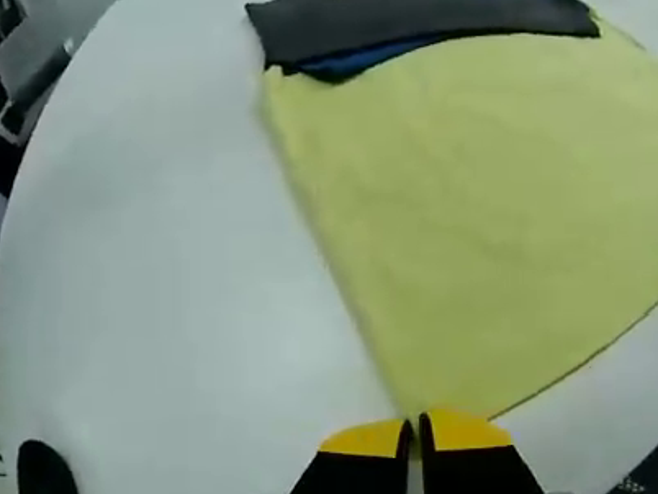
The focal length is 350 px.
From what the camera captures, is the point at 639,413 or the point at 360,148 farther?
the point at 360,148

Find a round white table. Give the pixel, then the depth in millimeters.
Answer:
(128, 295), 172 millimeters

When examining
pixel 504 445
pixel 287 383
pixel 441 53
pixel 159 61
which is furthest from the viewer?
pixel 159 61

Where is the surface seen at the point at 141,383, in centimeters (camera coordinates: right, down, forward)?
(-9.9, 6.5, 14.8)

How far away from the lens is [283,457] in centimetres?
12.0

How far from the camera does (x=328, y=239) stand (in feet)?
0.518

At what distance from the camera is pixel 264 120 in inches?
8.15

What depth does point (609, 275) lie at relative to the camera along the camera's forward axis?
11.9 cm

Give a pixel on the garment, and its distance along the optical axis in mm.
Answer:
[504, 197], 149 mm

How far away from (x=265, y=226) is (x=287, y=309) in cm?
4.5

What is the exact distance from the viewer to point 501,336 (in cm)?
12.2

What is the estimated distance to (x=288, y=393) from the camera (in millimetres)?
132

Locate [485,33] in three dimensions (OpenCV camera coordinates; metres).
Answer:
(0.113, -0.174, 0.218)

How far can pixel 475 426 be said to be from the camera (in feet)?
0.285

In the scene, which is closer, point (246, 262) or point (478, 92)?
point (246, 262)

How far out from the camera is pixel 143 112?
0.842 ft

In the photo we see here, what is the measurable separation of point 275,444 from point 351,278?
0.077 metres

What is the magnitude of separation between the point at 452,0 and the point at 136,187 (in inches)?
11.88

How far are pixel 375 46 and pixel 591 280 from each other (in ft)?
0.685
